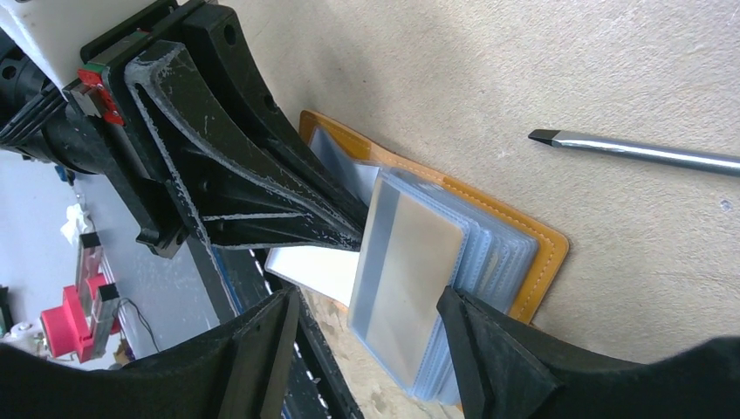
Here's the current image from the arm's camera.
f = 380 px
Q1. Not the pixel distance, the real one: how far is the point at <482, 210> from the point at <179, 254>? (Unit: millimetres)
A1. 372

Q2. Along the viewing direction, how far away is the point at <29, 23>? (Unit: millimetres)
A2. 109

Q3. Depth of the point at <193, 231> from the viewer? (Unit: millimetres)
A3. 183

